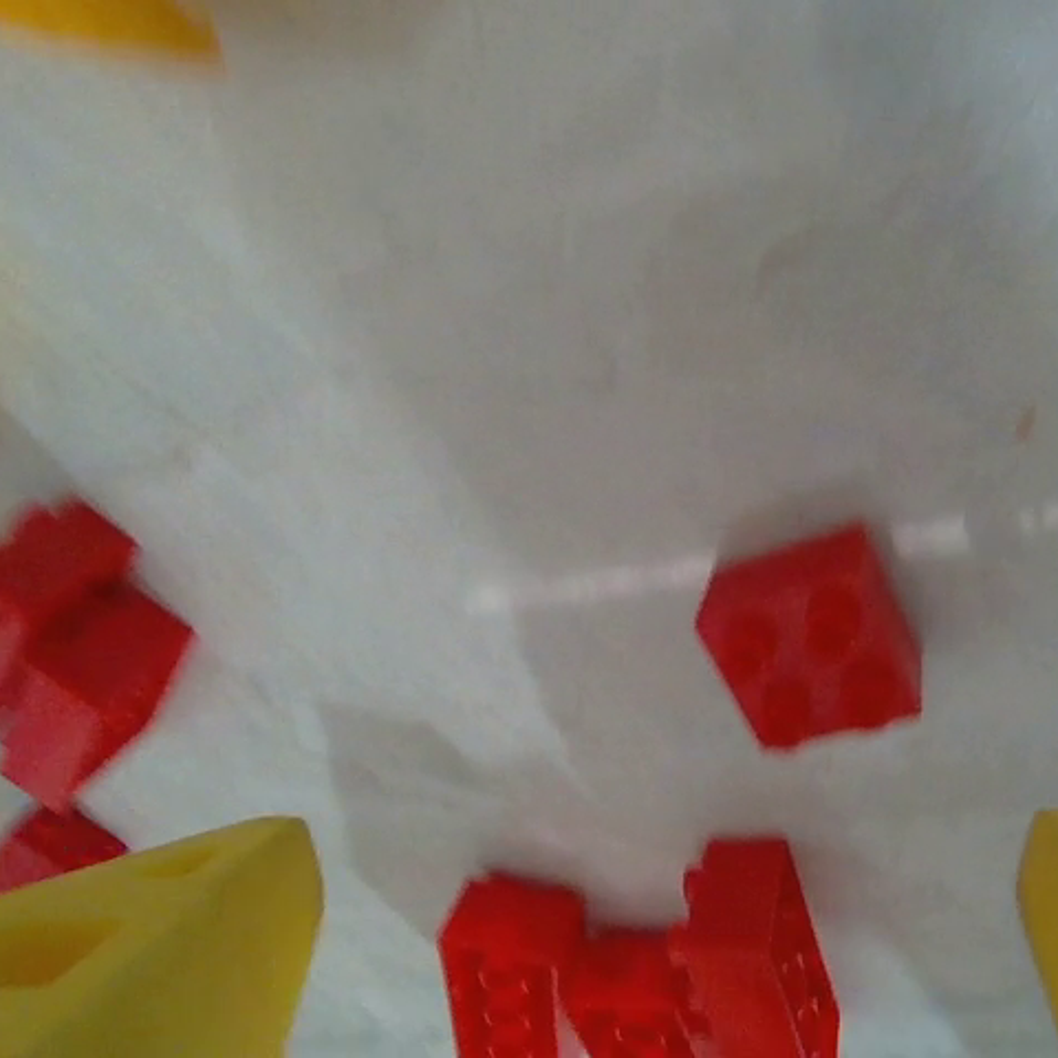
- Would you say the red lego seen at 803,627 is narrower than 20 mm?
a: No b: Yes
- a
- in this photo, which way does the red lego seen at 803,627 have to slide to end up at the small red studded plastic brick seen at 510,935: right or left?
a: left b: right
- a
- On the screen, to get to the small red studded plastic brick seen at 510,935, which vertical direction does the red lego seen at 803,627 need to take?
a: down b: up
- a
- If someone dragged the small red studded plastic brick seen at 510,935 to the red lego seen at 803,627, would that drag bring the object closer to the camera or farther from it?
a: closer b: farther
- a
